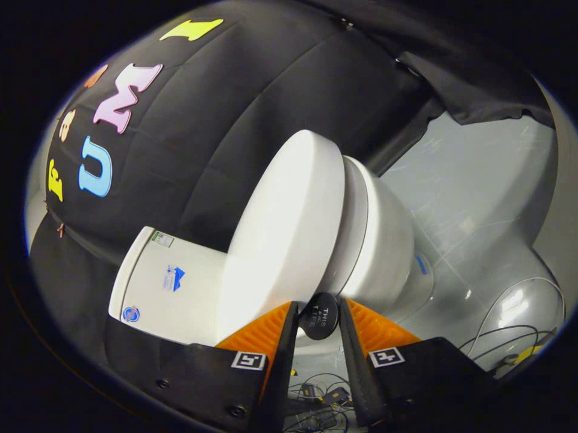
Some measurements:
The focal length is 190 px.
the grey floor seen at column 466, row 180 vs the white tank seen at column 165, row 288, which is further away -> the grey floor
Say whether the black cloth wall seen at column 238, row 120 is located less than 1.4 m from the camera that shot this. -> yes
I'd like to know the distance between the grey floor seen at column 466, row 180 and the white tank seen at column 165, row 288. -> 1.079 m
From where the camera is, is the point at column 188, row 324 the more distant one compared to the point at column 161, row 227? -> no
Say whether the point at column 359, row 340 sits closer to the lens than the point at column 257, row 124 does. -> yes
